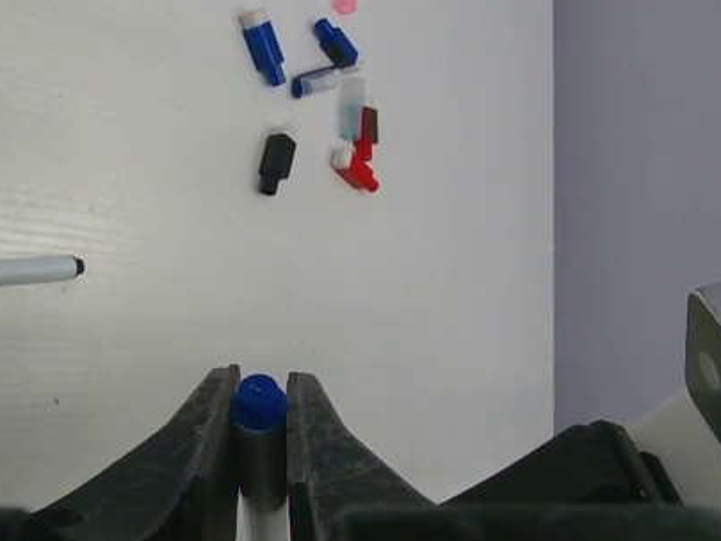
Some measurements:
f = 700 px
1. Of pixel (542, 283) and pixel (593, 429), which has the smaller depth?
Pixel (593, 429)
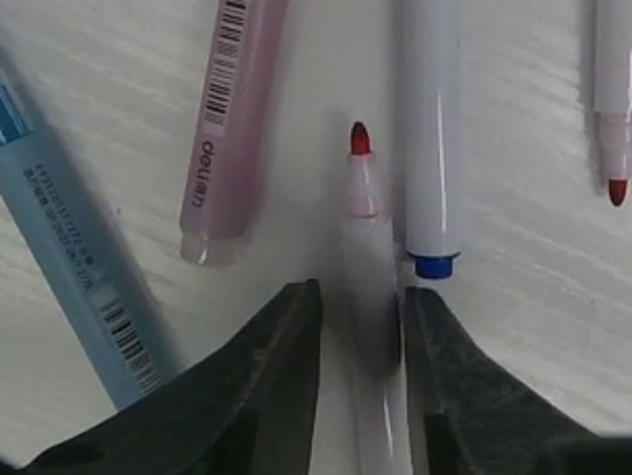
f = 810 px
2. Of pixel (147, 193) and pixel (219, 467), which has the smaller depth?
Pixel (219, 467)
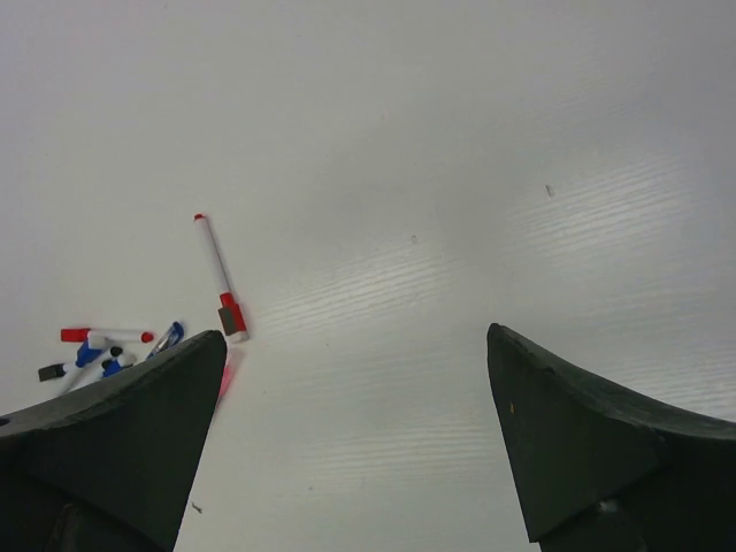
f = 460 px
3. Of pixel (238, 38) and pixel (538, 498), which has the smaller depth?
Pixel (538, 498)
